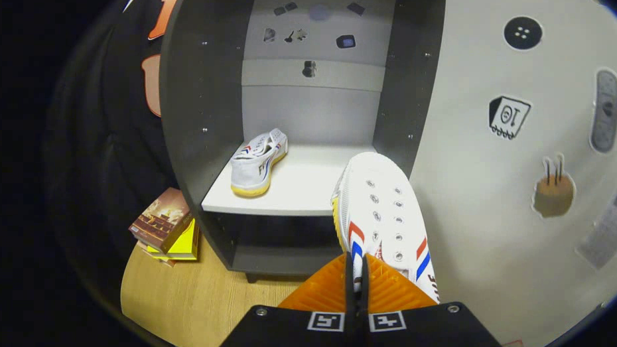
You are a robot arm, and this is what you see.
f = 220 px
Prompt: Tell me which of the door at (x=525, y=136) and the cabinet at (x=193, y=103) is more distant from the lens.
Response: It would be the cabinet.

